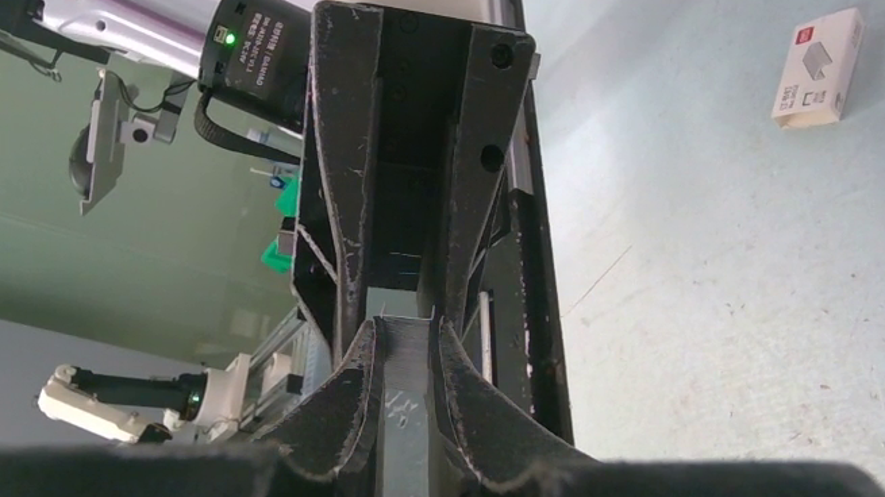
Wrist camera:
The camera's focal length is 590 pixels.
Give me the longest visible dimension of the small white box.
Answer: My estimate is 58 mm.
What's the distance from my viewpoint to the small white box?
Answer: I'd say 294 mm.
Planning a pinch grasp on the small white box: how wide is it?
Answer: Close to 31 mm.
